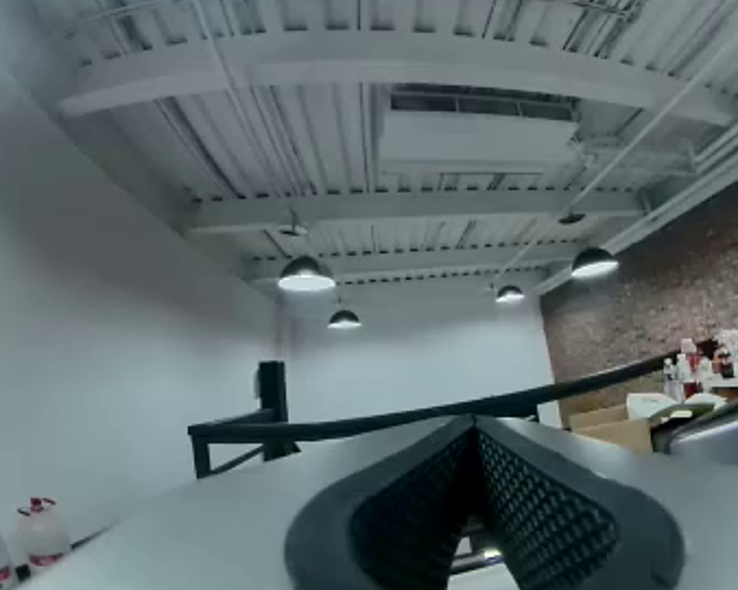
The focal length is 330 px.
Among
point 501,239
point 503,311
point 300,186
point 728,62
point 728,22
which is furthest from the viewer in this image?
point 503,311

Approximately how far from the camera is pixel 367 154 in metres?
2.844

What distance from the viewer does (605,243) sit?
4.150 meters

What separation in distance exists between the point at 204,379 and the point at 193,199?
1941 millimetres

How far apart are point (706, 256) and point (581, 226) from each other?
6.875 ft

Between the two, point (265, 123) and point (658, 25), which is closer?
point (658, 25)

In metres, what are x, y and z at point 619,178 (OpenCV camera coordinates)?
(2.961, -1.390, 3.028)

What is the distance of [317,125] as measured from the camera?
8.177ft

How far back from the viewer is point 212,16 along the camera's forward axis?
1.521 metres

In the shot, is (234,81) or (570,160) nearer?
(234,81)

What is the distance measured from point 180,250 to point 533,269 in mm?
5828

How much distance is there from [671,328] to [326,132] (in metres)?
4.679

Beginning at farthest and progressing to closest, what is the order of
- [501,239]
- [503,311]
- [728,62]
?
[503,311] → [501,239] → [728,62]

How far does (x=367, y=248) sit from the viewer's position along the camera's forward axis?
507.6 centimetres

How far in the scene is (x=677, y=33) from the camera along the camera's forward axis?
1145 mm

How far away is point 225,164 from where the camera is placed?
2.968 meters

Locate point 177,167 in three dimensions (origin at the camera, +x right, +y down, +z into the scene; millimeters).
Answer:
(-1846, -1111, 2938)

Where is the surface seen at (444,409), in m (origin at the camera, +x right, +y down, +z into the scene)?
(0.318, 0.526, 1.450)

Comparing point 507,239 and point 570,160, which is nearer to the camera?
point 570,160

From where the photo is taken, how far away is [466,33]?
160.1 centimetres

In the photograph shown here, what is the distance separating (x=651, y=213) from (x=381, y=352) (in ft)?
16.187

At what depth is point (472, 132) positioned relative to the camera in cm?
205.0

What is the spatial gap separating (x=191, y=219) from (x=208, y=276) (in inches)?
30.75
